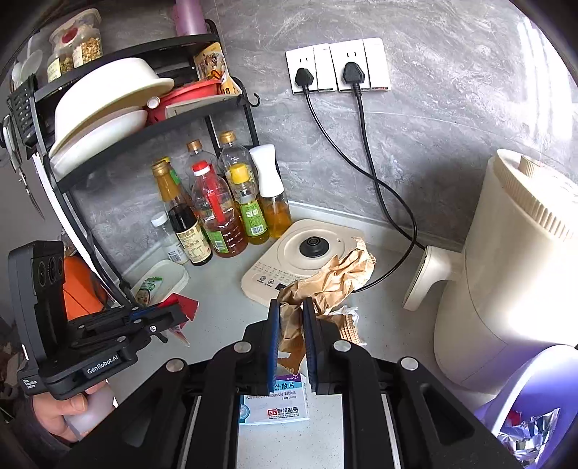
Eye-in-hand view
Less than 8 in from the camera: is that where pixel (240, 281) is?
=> No
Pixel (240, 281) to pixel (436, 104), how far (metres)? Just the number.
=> 0.46
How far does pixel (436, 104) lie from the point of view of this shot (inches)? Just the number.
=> 8
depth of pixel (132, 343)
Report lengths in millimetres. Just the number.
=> 110
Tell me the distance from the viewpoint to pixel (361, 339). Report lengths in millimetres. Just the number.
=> 292
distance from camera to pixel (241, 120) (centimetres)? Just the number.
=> 45
